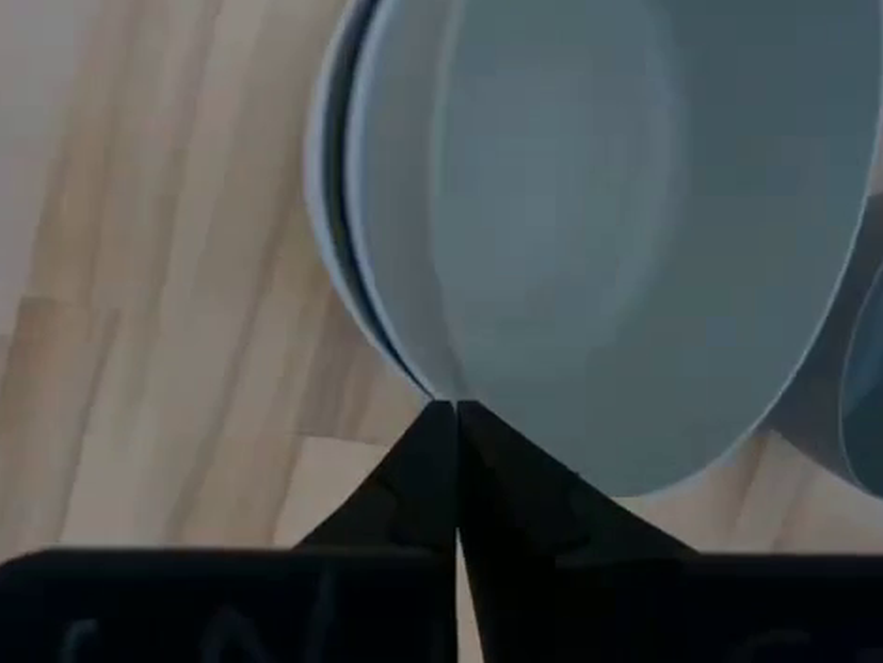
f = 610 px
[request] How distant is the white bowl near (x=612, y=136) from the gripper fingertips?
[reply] The fingertips are 0.140 m from the white bowl near (x=612, y=136).
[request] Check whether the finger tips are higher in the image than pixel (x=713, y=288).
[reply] No.
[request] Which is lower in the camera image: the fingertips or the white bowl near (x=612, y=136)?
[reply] The fingertips are lower in the camera image.
